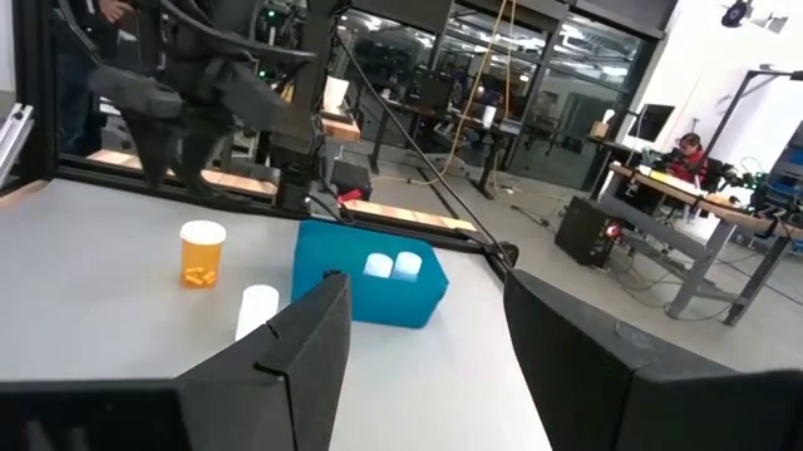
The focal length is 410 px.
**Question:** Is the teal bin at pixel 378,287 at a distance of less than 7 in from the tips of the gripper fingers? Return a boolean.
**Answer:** false

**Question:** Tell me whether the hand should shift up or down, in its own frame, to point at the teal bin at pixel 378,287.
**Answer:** down

